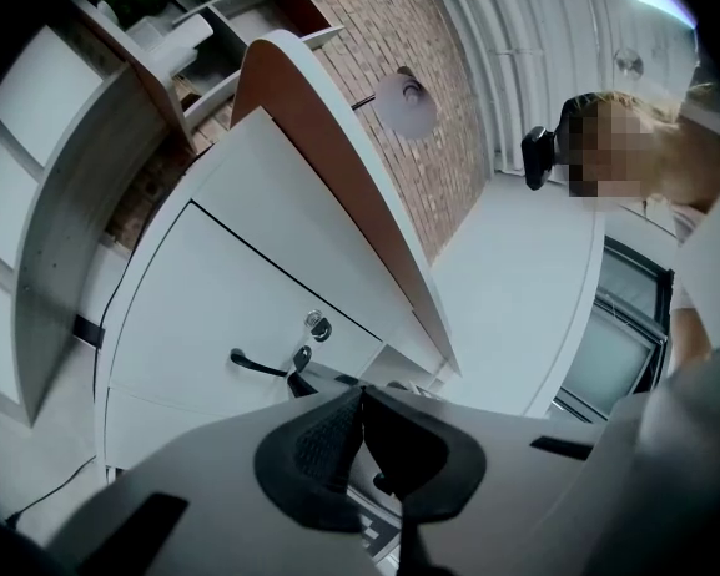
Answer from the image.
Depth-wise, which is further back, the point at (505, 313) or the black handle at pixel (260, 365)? the point at (505, 313)
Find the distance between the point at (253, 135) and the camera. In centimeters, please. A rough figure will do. 10 centimeters
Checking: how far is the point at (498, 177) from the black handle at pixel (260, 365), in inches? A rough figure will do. 95 inches
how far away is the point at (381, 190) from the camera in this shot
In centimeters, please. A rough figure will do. 11 centimeters
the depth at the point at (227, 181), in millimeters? 104 millimeters
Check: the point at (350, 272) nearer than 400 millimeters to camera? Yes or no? yes
